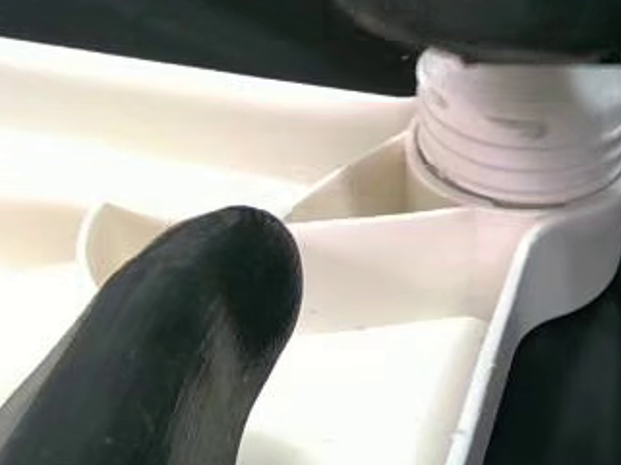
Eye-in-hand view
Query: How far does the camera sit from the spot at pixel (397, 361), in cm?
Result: 17.4 centimetres.
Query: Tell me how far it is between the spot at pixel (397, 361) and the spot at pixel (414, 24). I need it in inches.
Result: 3.2 inches.
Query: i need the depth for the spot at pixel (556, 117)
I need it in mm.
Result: 158 millimetres.
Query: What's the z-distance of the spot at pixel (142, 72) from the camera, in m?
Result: 0.219 metres.
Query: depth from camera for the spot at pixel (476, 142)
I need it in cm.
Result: 16.7 centimetres.
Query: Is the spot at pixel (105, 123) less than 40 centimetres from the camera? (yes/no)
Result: Yes.
